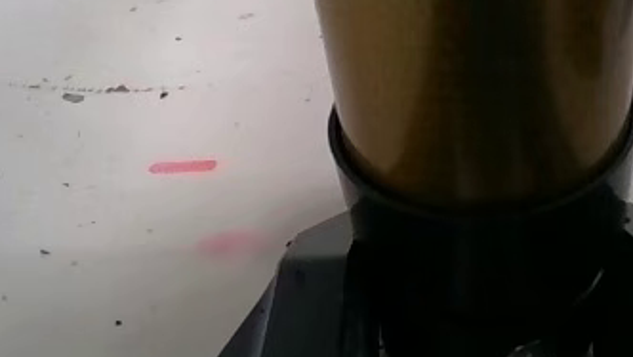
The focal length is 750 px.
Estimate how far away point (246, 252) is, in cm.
11.3
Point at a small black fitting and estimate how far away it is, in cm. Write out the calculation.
Location: (483, 300)
Endpoints: (349, 277), (610, 262)
Size in pixels = sqrt((610 - 349)^2 + (277 - 262)^2) = 261 px
Physical size ≈ 2.7 cm
Depth = focal length * physical size / size in pixels = 750 * 2.7 / 261 = 7.8 cm
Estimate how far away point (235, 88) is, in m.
0.139
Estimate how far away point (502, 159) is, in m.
0.063
